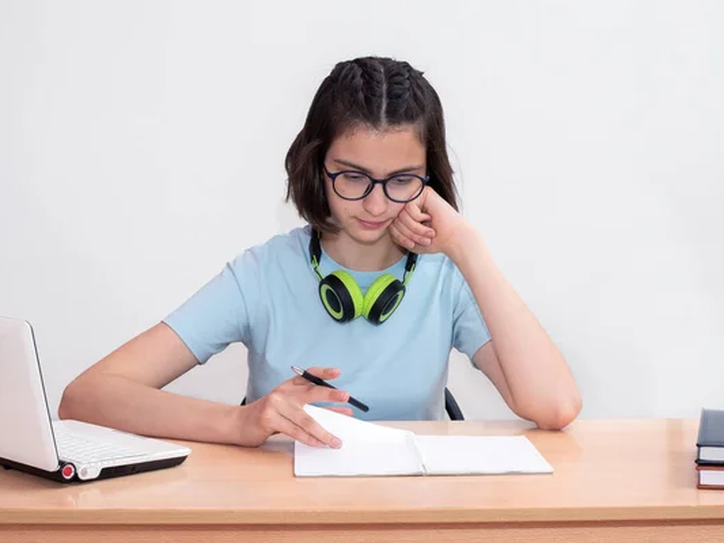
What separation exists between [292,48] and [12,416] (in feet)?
6.30

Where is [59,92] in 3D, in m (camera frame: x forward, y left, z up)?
(2.98, 0.94, 0.55)

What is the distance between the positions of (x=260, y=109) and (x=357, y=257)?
1123 mm

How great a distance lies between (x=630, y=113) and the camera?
308 cm

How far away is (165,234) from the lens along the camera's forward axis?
9.94 ft

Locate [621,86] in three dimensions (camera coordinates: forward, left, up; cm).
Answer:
(307, -82, 58)

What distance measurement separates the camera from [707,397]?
3.19 m

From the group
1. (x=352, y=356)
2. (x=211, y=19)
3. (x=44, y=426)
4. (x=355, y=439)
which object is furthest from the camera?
(x=211, y=19)

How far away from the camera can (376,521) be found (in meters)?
1.28

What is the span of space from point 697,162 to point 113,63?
6.11 ft

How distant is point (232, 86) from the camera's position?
119 inches

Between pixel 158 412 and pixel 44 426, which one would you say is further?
pixel 158 412

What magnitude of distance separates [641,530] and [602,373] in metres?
1.90

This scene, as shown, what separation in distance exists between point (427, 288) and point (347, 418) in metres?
0.49

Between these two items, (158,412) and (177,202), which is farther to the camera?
(177,202)

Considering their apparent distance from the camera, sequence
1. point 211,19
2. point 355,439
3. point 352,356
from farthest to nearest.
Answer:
point 211,19
point 352,356
point 355,439

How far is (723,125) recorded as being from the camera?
3.10 m

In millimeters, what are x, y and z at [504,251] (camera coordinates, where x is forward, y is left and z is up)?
(3108, -455, 63)

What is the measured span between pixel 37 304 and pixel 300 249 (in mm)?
1314

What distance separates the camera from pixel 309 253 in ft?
6.83

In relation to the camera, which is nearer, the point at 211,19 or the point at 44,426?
the point at 44,426

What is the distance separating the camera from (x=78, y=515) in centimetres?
127

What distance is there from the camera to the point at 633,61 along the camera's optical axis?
3064 millimetres
